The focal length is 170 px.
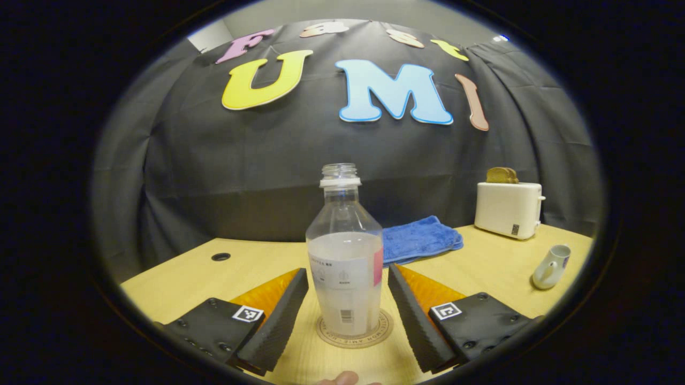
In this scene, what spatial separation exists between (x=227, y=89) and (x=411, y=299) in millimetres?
741

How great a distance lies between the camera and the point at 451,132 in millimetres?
442

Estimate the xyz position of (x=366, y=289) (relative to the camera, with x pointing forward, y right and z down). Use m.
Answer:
(0.119, 0.020, 0.086)

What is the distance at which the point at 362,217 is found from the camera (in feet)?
0.420

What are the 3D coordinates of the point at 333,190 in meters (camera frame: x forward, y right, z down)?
(0.130, -0.007, -0.005)

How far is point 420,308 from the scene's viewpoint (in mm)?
73

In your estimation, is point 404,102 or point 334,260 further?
point 404,102

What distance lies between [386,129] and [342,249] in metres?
0.422

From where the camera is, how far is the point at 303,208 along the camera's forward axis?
1.458 feet

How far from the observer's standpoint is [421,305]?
7.6cm

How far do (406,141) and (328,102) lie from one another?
25.6 cm

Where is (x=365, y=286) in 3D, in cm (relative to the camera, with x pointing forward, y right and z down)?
(11.7, 1.8, 8.1)

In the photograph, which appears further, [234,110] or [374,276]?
[234,110]

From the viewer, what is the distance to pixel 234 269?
11.49 inches

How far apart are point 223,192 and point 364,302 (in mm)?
486

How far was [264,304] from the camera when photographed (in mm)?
81

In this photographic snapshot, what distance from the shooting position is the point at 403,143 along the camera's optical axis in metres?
0.433

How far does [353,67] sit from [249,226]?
65.7cm

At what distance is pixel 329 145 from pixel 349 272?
0.384 metres

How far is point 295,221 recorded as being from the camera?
449 millimetres

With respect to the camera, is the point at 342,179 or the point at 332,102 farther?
the point at 332,102
